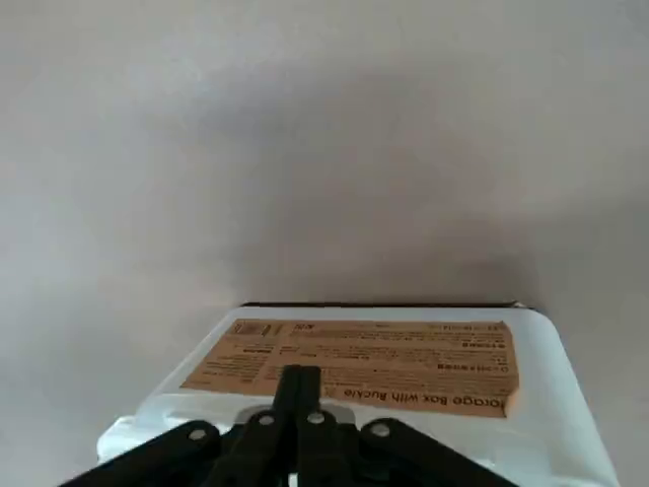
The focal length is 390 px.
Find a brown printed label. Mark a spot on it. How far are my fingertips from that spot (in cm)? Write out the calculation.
Where the fingertips would meet: pixel (304, 382), depth ≈ 15.6 cm
Brown printed label: pixel (453, 367), depth ≈ 16.8 cm
Forward = object depth − fingertip depth = 16.8 − 15.6 = 1.2 cm
Right of the fingertips ≈ 6.4 cm
Down from the fingertips ≈ -0.2 cm
Straight-line distance = √(forward² + right² + down²) = √(1.2² + 6.4² + (-0.2)²) = 6.5 cm
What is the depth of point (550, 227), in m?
0.19
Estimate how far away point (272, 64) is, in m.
0.19
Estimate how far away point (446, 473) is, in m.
0.08
